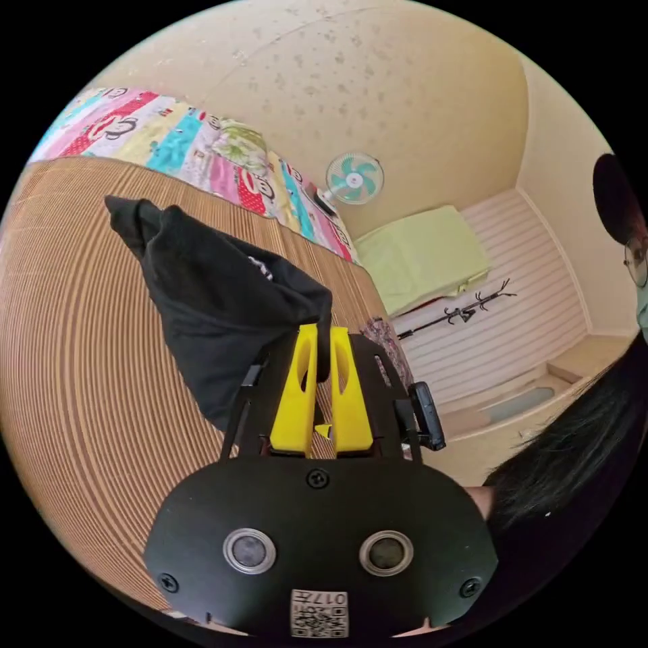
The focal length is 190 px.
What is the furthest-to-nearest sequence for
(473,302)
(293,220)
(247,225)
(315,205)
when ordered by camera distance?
(473,302) → (315,205) → (293,220) → (247,225)

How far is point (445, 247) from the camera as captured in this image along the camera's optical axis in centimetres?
173.9

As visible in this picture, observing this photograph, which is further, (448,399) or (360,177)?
(448,399)

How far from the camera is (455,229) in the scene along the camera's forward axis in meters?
1.712

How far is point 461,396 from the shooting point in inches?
75.45

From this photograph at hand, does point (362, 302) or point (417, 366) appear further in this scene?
point (417, 366)

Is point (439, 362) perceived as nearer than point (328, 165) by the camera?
No

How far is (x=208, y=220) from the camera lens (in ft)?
1.148

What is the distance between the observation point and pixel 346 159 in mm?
888

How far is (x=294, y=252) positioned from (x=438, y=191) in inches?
81.30

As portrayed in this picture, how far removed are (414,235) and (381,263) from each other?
0.508m

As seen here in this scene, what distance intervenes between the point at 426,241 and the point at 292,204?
1.667 m

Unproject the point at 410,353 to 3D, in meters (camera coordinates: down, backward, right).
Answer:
(0.300, -2.212, 1.011)

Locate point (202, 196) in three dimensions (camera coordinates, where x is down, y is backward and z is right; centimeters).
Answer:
(-34.1, -35.1, -32.6)

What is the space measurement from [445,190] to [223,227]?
2347mm

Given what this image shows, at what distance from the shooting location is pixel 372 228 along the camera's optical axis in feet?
6.435

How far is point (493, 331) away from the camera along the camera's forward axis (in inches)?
67.96

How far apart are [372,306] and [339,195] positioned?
0.800 m

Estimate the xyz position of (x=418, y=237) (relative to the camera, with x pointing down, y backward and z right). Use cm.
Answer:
(-101.6, -183.8, 100.1)

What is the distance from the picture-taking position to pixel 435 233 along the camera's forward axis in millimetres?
1781

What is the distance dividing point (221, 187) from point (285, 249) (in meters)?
0.295

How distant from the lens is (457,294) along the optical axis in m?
1.907

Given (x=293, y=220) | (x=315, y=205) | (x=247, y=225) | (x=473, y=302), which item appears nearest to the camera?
(x=247, y=225)
